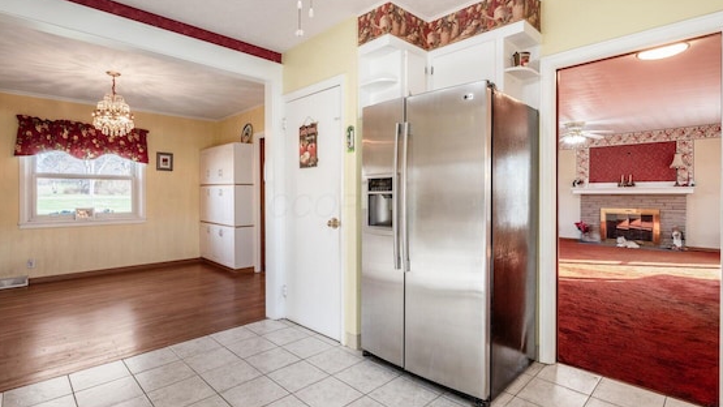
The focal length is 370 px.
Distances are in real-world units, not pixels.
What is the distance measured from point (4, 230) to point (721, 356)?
706 cm

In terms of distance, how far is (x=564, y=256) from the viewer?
7.02 metres

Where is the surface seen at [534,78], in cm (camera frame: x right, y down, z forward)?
(123, -89, 265)

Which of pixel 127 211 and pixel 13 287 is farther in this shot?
pixel 127 211

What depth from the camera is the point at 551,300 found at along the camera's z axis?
2578 mm

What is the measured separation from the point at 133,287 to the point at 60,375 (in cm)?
244

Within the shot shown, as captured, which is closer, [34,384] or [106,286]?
[34,384]

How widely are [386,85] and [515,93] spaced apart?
0.92 m

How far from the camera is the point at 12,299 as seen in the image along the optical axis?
161 inches

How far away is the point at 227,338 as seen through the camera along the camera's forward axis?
3.04 metres

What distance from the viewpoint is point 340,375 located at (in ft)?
8.01

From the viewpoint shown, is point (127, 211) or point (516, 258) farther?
point (127, 211)

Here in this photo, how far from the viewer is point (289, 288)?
3.49 meters

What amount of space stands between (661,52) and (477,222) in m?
2.80

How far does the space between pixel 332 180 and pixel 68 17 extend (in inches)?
82.7

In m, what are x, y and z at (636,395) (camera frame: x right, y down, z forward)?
(1.62, 1.14, 2.21)

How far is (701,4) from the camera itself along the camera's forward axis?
2030mm

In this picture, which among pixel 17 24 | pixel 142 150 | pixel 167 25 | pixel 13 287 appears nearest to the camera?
pixel 17 24

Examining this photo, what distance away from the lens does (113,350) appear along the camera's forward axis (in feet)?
9.15

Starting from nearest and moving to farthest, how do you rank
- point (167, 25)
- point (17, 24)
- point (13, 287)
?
point (17, 24) → point (167, 25) → point (13, 287)

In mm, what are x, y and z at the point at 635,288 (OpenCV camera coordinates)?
(3350, 1047, 4597)

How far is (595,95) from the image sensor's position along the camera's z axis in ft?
17.1

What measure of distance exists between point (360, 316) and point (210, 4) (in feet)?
8.47
